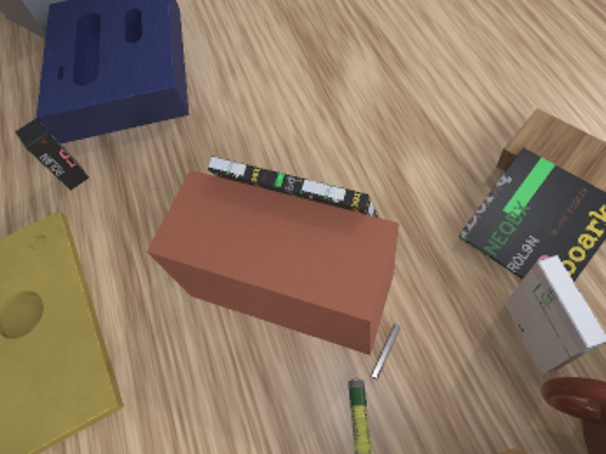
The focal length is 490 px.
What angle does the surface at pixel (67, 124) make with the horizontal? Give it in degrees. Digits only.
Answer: 90
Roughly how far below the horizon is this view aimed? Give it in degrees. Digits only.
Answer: 63
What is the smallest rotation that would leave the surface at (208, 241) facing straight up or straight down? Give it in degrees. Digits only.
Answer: 0
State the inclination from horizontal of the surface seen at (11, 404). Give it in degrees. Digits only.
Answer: 0
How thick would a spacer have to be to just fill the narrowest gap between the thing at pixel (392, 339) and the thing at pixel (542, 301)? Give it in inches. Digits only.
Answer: 3
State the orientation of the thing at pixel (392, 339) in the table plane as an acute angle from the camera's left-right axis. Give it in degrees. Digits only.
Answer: 61
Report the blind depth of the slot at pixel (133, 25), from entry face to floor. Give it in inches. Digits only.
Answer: 1
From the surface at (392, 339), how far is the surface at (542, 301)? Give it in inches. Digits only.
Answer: 4
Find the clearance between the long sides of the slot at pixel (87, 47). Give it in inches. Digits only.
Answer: 1
